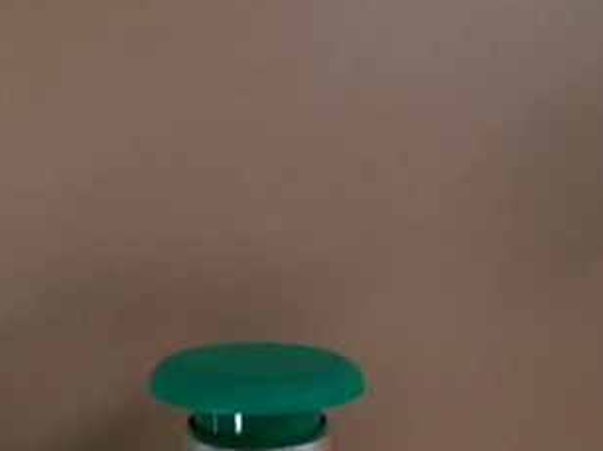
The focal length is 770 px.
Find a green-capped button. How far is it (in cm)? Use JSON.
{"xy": [249, 394], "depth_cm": 12.5}
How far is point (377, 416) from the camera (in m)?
0.36
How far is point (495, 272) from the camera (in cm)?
35.4
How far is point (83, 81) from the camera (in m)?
0.33
